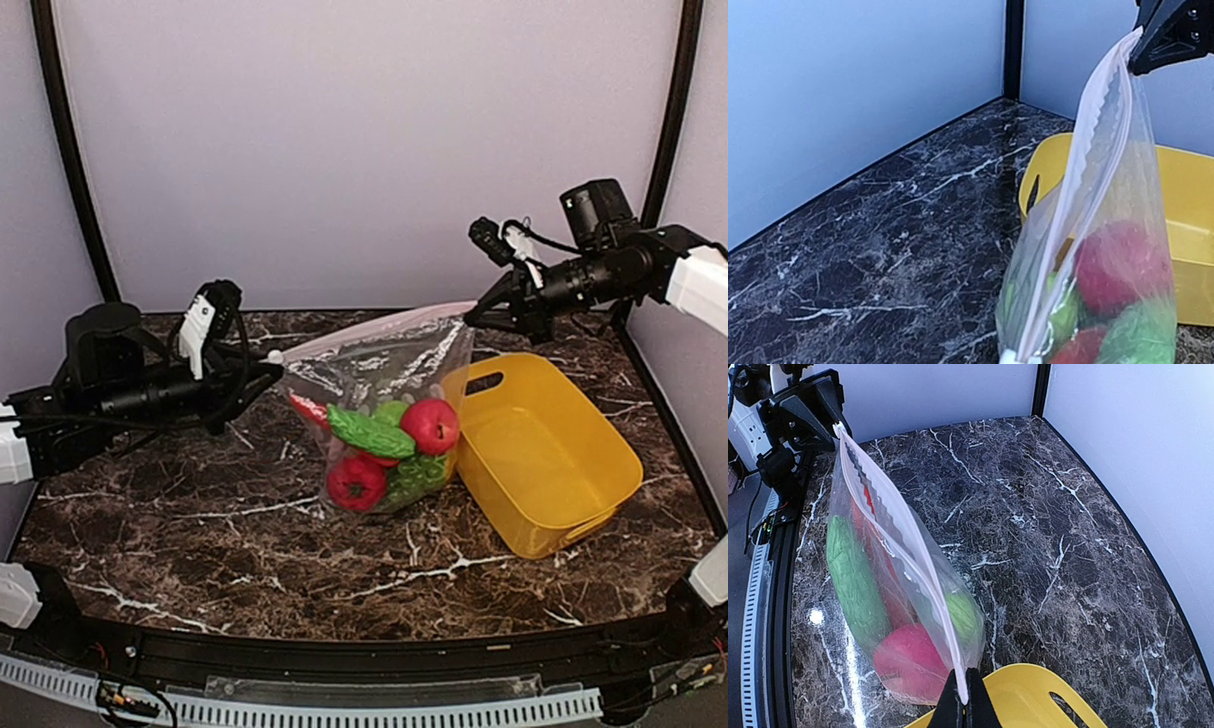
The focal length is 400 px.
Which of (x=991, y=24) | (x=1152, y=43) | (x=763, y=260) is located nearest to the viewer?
(x=1152, y=43)

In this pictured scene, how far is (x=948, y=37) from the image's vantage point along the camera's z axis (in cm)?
73.4

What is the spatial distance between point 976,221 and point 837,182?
26.7cm

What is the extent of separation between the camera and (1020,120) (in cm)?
79.9

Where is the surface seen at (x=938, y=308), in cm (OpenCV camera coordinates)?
(-3.8, 14.1, 43.2)

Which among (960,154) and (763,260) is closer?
(763,260)

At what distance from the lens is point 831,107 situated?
1.957ft

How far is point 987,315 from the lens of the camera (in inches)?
16.55

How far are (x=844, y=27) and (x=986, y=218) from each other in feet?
1.19

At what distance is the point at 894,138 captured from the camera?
0.72 metres

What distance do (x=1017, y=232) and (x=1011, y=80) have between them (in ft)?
1.65

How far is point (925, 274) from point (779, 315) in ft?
0.62

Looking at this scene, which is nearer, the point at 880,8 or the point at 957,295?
the point at 957,295

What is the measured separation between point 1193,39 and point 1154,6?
1.60 inches

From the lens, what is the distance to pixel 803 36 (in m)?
0.52

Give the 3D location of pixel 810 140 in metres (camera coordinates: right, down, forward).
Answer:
(-0.253, -0.066, 0.588)

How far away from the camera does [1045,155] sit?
1.623ft

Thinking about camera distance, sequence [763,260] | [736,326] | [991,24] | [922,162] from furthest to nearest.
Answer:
[991,24] → [922,162] → [763,260] → [736,326]

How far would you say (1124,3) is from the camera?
2.244 feet

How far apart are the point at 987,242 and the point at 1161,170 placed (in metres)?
0.26

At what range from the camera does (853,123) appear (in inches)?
25.25

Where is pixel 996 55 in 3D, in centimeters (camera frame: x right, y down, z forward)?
(5.4, -28.9, 87.1)

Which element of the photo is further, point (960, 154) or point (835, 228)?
point (960, 154)
